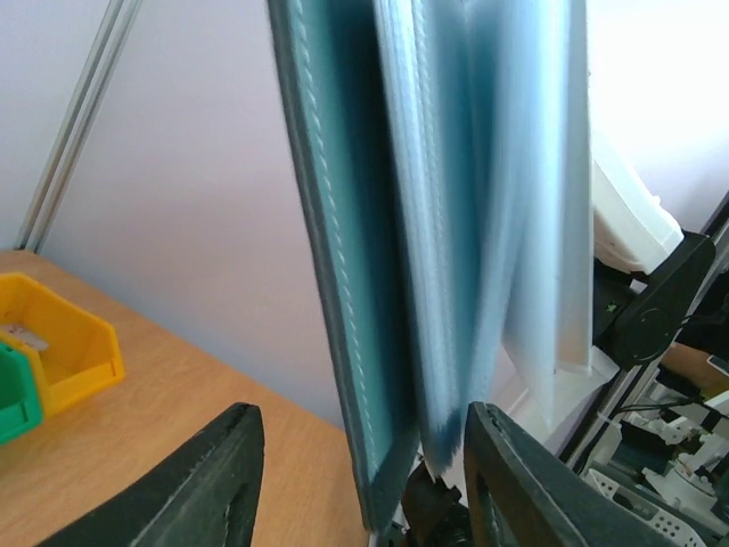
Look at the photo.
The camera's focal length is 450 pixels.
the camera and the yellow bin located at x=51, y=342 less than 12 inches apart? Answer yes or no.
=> No
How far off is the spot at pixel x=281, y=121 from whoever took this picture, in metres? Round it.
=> Looks like 0.73 metres.
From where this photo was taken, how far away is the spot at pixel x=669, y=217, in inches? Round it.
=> The camera is 15 inches from the spot at pixel x=669, y=217.
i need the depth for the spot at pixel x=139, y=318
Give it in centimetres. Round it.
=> Its depth is about 75 centimetres.
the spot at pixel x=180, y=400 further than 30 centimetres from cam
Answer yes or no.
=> Yes
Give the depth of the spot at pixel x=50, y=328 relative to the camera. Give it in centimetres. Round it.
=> 54 centimetres or so.
